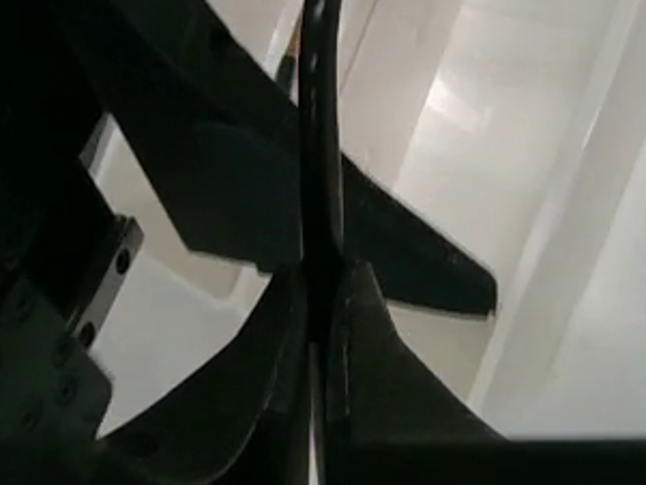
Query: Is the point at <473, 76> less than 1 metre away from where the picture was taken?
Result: Yes.
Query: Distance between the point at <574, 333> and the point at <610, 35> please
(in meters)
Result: 0.154 metres.
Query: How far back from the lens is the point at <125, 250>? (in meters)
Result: 0.197 metres.
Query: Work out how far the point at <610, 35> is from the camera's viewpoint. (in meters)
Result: 0.426 metres.
